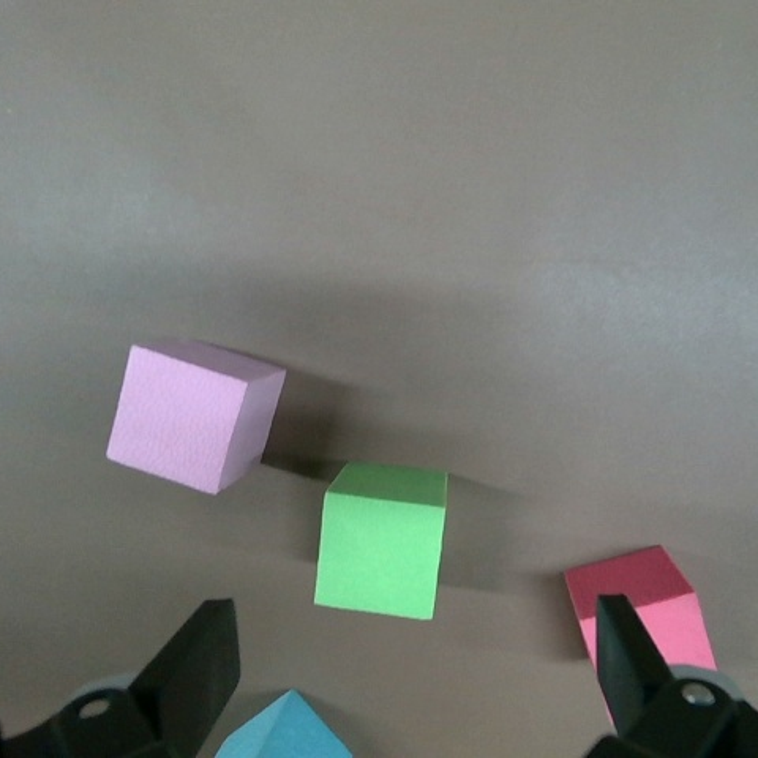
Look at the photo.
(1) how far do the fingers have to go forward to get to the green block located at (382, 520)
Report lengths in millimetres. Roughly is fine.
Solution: Projected onto the approach axis, the distance from the fingertips to the green block located at (382, 520) comes to 138mm.
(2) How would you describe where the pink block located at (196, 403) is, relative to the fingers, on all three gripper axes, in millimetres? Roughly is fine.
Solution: To land the fingertips on the pink block located at (196, 403), translate the gripper 115mm to the left, 33mm up and 139mm forward.
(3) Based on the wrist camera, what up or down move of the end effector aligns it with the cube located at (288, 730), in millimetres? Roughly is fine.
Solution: The vertical component of the cube located at (288, 730)'s offset from the gripper axis, in the wrist image, is 167mm down.
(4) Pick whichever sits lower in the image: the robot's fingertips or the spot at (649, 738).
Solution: In the image, the spot at (649, 738) appears lower than the robot's fingertips.
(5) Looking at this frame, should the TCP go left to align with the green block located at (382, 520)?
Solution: Yes.
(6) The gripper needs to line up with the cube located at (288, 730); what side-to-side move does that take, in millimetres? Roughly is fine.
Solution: The lateral offset of the cube located at (288, 730) from the gripper fingertips is 88mm to the left.
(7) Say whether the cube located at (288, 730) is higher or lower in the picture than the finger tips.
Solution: The cube located at (288, 730) is lower in the picture.
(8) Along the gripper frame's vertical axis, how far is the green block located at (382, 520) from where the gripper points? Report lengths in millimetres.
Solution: For the arm to point straight at the green block located at (382, 520), its up/down shift in the gripper's frame is 25mm down.
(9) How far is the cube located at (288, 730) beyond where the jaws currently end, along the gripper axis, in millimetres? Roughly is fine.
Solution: To be level with the cube located at (288, 730), the gripper must still advance 175mm.
